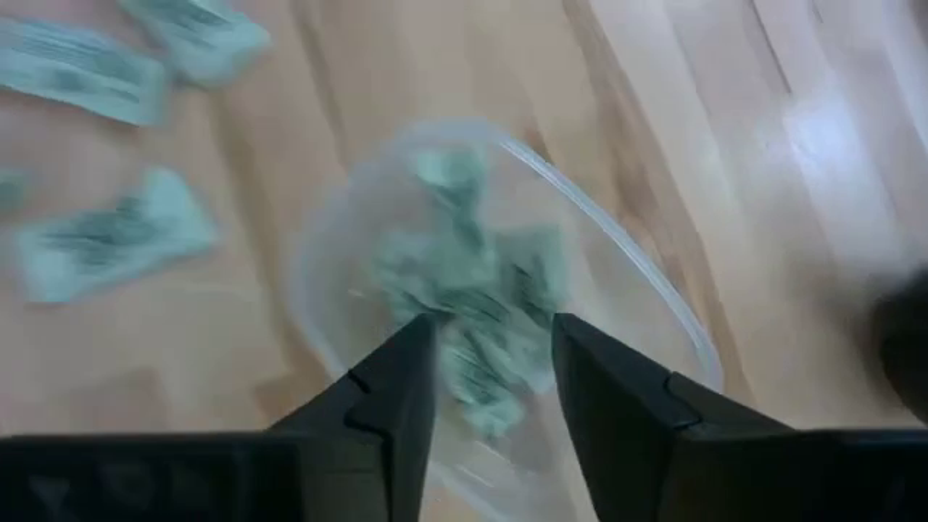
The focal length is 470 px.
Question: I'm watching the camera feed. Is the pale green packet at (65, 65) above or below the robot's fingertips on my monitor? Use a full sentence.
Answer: The pale green packet at (65, 65) appears above the robot's fingertips in the shot.

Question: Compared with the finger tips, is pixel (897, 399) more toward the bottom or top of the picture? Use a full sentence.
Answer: Pixel (897, 399) is closer to the bottom edge than the finger tips.

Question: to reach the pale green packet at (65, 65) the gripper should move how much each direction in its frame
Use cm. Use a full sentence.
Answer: Relative to the gripper's fingertips, the pale green packet at (65, 65) is positioned 15.5 centimeters to the left, 6.1 centimeters up and 8.9 centimeters forward.

